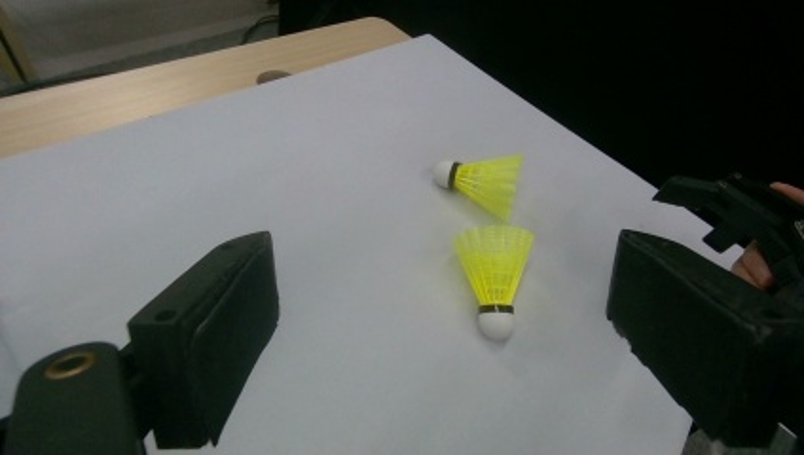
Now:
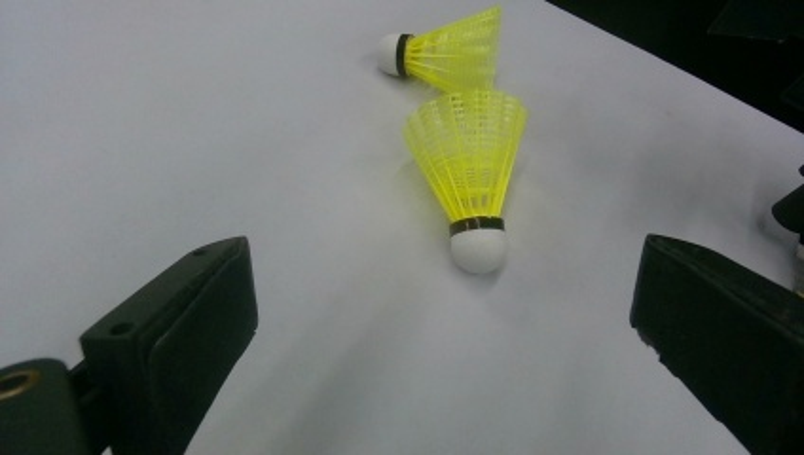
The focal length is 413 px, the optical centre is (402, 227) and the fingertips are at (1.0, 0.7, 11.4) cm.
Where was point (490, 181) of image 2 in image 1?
[506, 281]
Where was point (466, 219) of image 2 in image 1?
[489, 305]
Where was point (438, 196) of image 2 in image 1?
[473, 286]
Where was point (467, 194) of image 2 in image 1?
[492, 288]
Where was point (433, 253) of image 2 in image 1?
[465, 322]
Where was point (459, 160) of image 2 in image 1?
[489, 267]
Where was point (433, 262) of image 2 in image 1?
[464, 329]
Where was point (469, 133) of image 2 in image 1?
[496, 251]
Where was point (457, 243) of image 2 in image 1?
[483, 319]
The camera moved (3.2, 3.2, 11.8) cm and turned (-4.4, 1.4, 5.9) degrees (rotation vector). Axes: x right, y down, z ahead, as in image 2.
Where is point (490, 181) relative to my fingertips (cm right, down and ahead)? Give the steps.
In image 1: (506, 281)
Lens distortion: small
With the camera's turn undone = (506, 281) rotated by (4.4, -1.4, -5.9) degrees = (498, 239)
Parallax in y = 239 − 181 = 58 px
Pixels from centre = 239 − 227 = 12 px
Depth = (focal length × move down − pixels from centre × move ahead) / parallax = (413 × 3.2 − 12 × 11.8) / 58 = (1321.6 − 141.6) / 58 = 1180 / 58 = 20.3 cm
Right of the camera = (x − centre x) × depth / focal length = (490 − 402) × 20.3 / 413 = 4.3 cm
Down from the camera = (y − centre y) × depth / focal length = (181 − 227) × 20.3 / 413 = -2.3 cm
Offset = (right, down, depth) − fingertips = (4.3, -2.3, 20.3) − (1.0, 0.7, 11.4) = (3.3, -3.0, 8.9) cm
Is that point where the fingertips would close? no
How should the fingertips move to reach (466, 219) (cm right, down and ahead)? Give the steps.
In image 1: (489, 305)
Lens distortion: small
With the camera's turn undone = (489, 305) rotated by (4.4, -1.4, -5.9) degrees = (483, 264)
Parallax in y = 264 − 219 = 45 px
Pixels from centre = 264 − 227 = 37 px
Depth = (focal length × move down − pixels from centre × move ahead) / parallax = (413 × 3.2 − 37 × 11.8) / 45 = (1321.6 − 436.6) / 45 = 885 / 45 = 19.7 cm
Right of the camera = (x − centre x) × depth / focal length = (466 − 402) × 19.7 / 413 = 3.1 cm
Down from the camera = (y − centre y) × depth / focal length = (219 − 227) × 19.7 / 413 = -0.4 cm
Offset = (right, down, depth) − fingertips = (3.1, -0.4, 19.7) − (1.0, 0.7, 11.4) = (2.1, -1.1, 8.3) cm
Is that point where the fingertips would close? no
